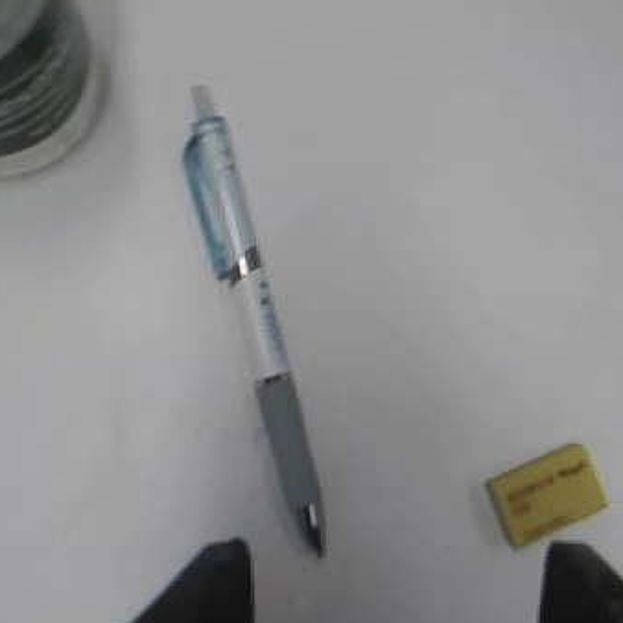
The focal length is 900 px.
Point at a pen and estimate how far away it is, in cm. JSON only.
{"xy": [211, 166], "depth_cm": 27.3}
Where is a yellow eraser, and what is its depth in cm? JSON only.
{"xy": [553, 491], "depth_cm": 27.6}
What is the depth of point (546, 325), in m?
0.291
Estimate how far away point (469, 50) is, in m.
0.296
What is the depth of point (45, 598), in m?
0.262
